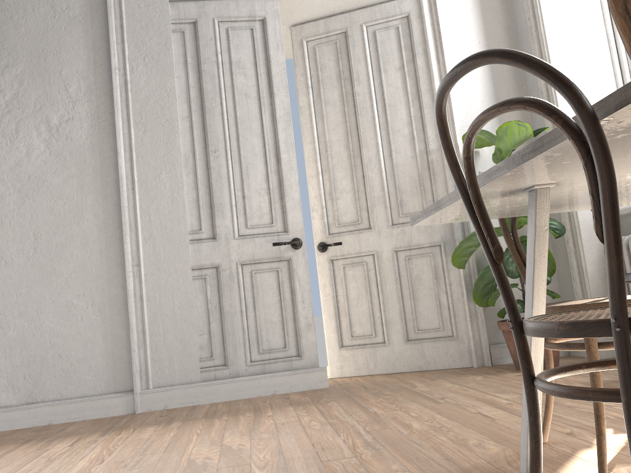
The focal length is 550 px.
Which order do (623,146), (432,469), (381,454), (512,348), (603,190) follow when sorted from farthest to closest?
(512,348)
(381,454)
(432,469)
(623,146)
(603,190)

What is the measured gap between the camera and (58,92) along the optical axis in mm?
3707

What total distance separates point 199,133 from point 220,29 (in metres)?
0.80

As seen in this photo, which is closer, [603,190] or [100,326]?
[603,190]

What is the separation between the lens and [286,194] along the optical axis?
3.82m

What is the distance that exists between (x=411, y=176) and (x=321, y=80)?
1075 millimetres

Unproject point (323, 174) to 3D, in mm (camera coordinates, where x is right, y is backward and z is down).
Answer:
(60, -4253, -519)

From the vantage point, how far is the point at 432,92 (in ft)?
13.3

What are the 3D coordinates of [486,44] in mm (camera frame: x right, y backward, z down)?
(1300, -4154, -1495)

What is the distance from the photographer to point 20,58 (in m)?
3.71

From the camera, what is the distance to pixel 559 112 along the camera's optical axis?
2.78 ft

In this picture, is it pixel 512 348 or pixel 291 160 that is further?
pixel 291 160

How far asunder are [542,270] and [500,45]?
332 centimetres

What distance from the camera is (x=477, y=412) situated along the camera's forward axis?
2.36 metres

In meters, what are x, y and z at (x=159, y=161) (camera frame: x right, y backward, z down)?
(-1.06, -3.72, -0.54)

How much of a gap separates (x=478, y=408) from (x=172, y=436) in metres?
1.42

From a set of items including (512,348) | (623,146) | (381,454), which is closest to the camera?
(623,146)

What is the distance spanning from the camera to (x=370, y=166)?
414 cm

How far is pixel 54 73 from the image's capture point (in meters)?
3.72

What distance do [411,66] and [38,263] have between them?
2976 millimetres

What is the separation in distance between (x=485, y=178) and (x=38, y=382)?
3237 mm

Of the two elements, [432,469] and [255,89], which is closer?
[432,469]

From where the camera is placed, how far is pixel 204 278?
12.1 ft
